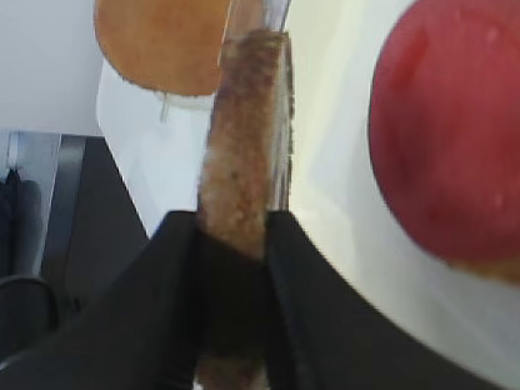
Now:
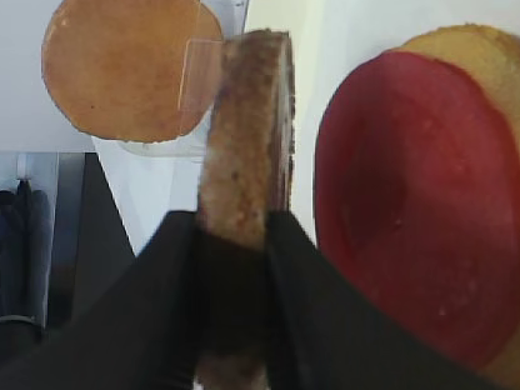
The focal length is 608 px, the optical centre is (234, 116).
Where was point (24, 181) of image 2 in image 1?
[13, 171]
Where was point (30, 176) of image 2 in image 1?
[21, 165]
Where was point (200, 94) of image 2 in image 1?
hidden
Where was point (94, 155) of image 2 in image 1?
[98, 140]
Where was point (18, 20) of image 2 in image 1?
[33, 0]
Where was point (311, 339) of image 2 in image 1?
on the gripper
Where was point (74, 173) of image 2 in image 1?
[73, 157]
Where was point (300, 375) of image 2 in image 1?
on the gripper
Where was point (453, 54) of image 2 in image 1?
out of view
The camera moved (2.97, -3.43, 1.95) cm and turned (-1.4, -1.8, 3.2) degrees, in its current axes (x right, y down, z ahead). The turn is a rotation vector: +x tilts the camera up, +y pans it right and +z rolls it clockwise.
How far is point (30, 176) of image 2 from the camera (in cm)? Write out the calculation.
Match in image 1: (21, 165)
Lens distortion: small
Corrected for the turn = (21, 165) rotated by (1.4, 1.8, -3.2) degrees = (45, 161)
Disparity in x = 45 − 30 = 15 px
Pixels from centre = 45 − 234 = -189 px
Depth = (focal length × move right − pixels from centre × move ahead) ÷ disparity = (608 × 2.97 − (-189) × 1.95) ÷ 15 = (1805.76 − (-368.55)) ÷ 15 = 2174.31 ÷ 15 = 145.0 cm
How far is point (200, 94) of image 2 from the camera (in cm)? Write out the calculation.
Match in image 1: hidden, so can't triangulate
Estimated depth ≈ 33.4 cm
